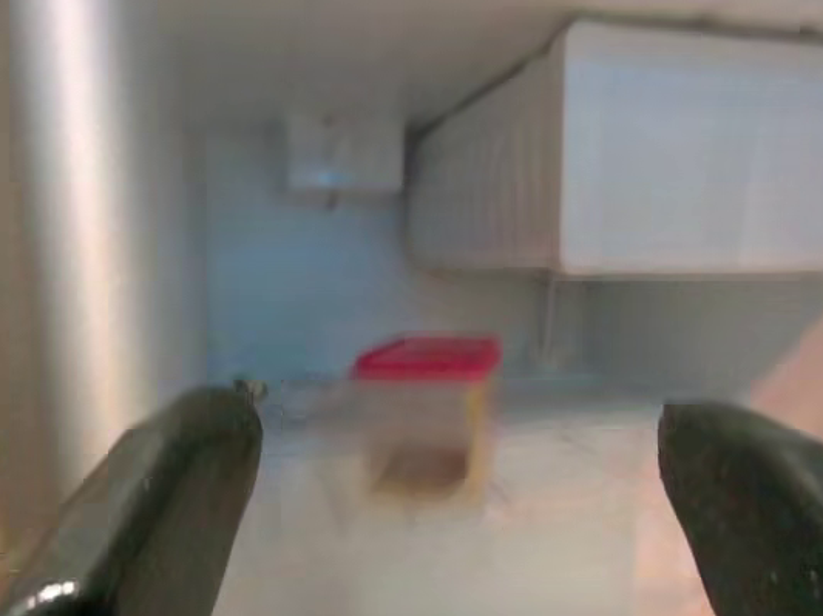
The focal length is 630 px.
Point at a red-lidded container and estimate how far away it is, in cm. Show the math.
Pixel: (423, 385)
Edge pixels: (365, 417), (491, 417)
Size in pixels = 491 - 365 = 126 px
Physical size: about 5.8 cm
Distance from the camera = focal length * physical size / size in pixels = 630 * 5.8 / 126 = 29.0 cm
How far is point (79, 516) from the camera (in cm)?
6.2
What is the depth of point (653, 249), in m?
0.277
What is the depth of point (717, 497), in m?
0.083
